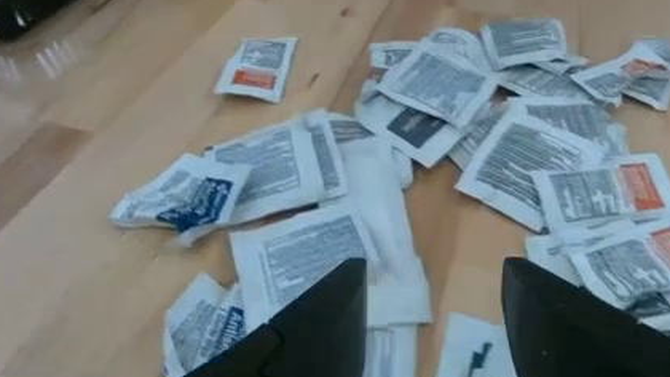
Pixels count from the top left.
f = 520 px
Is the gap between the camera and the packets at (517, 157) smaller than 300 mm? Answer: Yes
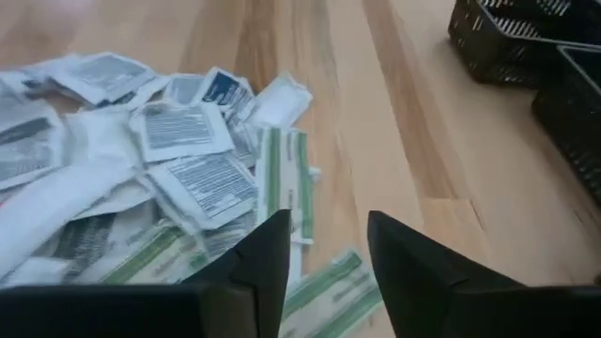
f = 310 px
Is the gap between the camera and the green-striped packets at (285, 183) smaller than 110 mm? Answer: No
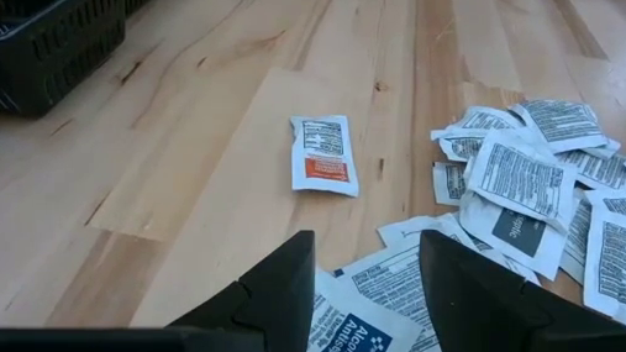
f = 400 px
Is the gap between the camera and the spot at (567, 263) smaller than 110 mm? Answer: No
